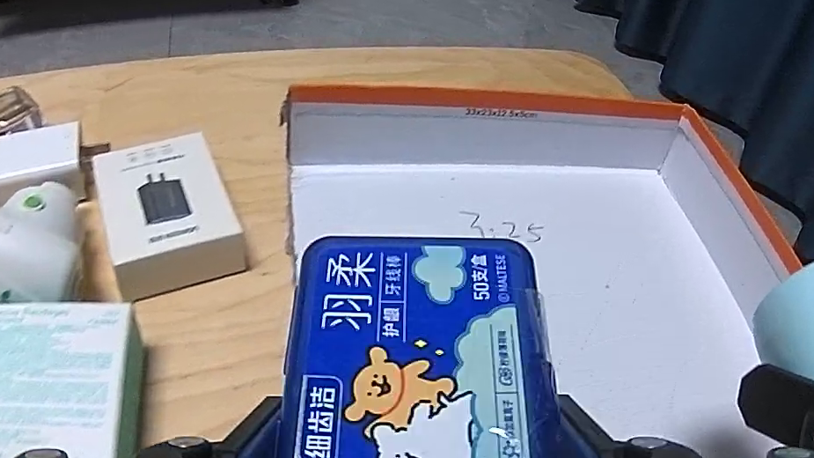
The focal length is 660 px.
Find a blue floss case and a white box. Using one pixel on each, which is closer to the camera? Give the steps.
Blue floss case: at (419, 417), depth ≈ 11.8 cm
White box: at (165, 206), depth ≈ 25.5 cm
Depths: 11.8 < 25.5
Closer to the camera: blue floss case
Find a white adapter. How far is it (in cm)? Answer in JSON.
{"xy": [23, 158], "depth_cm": 26.4}
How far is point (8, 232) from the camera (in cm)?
21.0
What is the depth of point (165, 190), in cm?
26.1
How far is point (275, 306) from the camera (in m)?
0.259
